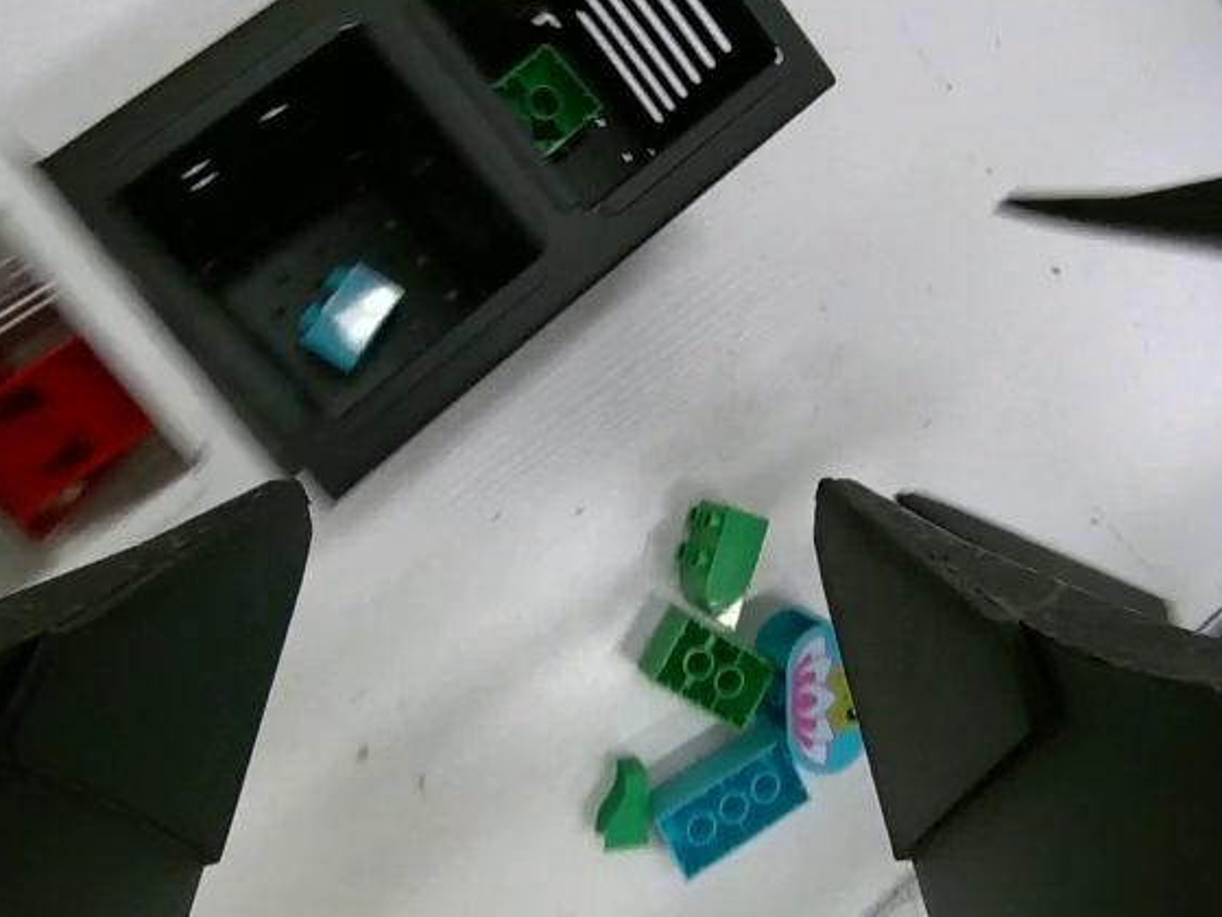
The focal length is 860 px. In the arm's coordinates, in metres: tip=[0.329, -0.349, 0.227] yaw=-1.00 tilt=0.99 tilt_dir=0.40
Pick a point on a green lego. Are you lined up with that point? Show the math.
Green lego: pixel (697, 660)
Spot straight below the gripper: (451, 482)
Gap right in the image: about 0.102 m
Gap up in the image: about -0.075 m
Image right, in the arm's axes = (cos(yaw), sin(yaw)) = (cos(-1.00), sin(-1.00)) = (0.540, -0.841)
Image up, in the arm's axes = (-sin(yaw), cos(yaw)) = (0.841, 0.540)
Move = gap right * image right + gap up * image up = 0.102 * (0.540, -0.841) + (-0.075) * (0.841, 0.540) = (-0.008, -0.126) m
Target = tip + move = (0.329, -0.349) + (-0.008, -0.126) = (0.321, -0.475) m
Distance to move = sqrt((-0.008)^2 + (-0.126)^2) = 0.126 m
Lined up (within 0.02 m)? 0.126 >= 0.02, so no
